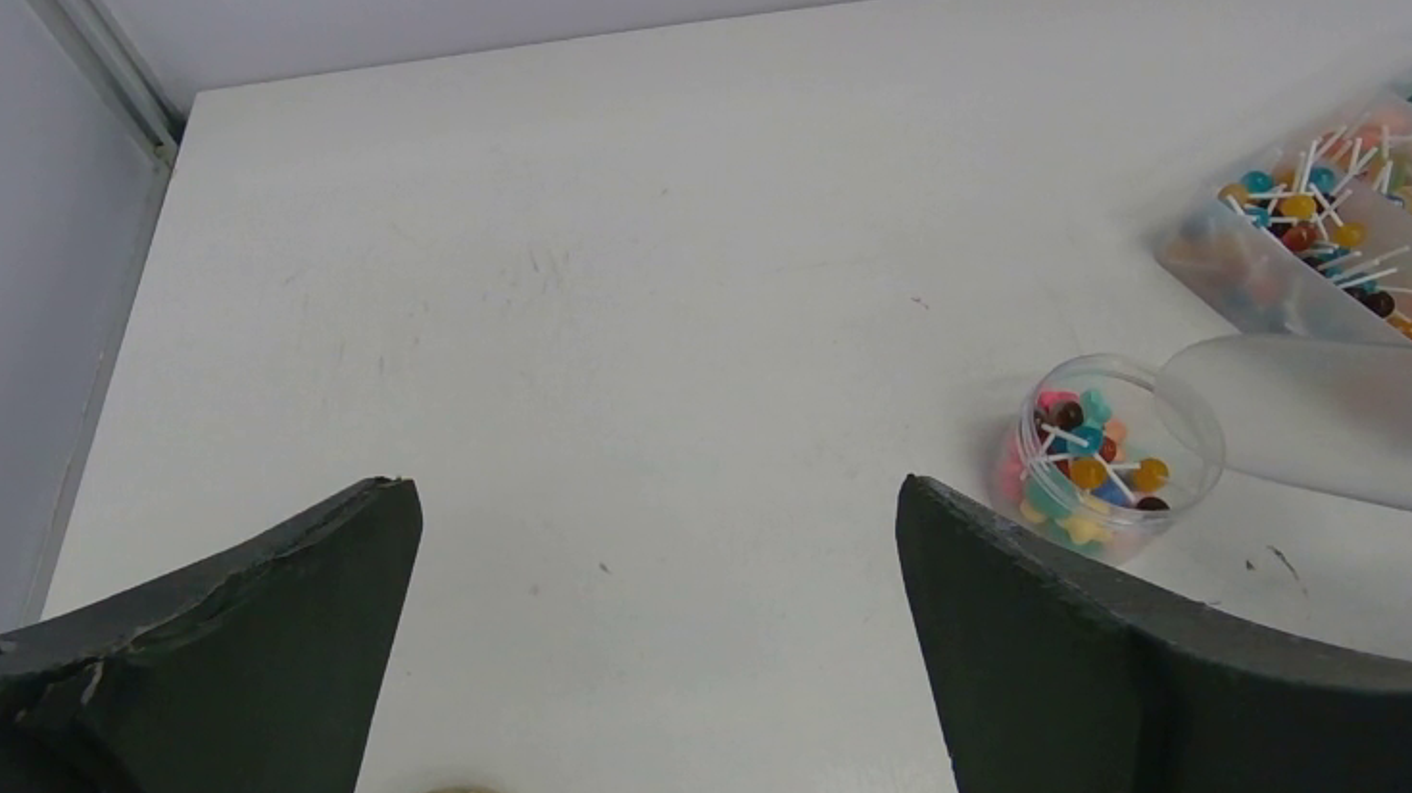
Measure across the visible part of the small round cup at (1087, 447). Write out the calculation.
Physical span ≈ 8.8 cm
Edges: (1021, 408), (1192, 508)
Apparent span = √((1192 − 1021)² + (508 − 408)²) = 198 px
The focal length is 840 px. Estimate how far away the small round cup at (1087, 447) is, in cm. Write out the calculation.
Distance = focal length × physical span / apparent span = 840 × 8.8 / 198 = 37.3 cm
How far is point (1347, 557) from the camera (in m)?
0.38
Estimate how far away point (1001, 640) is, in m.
0.10
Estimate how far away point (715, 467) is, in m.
0.44
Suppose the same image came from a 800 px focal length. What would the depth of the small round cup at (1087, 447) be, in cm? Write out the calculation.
Distance = focal length × physical span / apparent span = 800 × 8.8 / 198 = 35.6 cm
